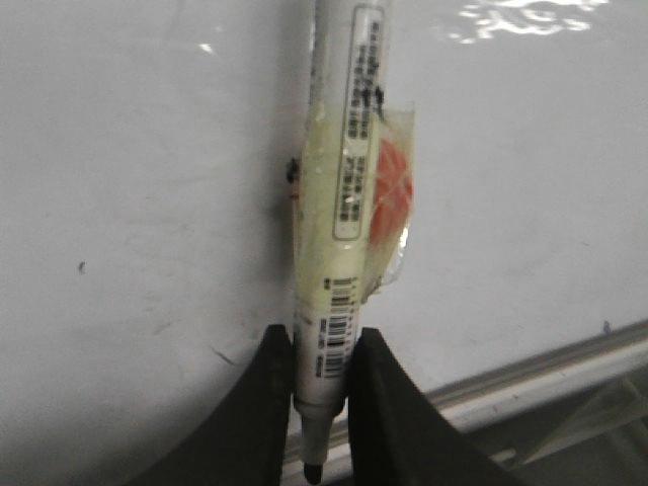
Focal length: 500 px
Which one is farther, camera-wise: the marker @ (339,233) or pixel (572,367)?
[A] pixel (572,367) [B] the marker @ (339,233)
A
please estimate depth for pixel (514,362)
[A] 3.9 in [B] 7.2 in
B
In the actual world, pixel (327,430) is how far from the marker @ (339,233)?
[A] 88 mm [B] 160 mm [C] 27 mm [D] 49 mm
D
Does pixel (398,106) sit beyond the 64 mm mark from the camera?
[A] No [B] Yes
B
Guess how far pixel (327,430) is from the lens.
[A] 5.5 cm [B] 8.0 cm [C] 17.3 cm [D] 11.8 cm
D
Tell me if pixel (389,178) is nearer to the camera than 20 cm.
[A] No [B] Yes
B
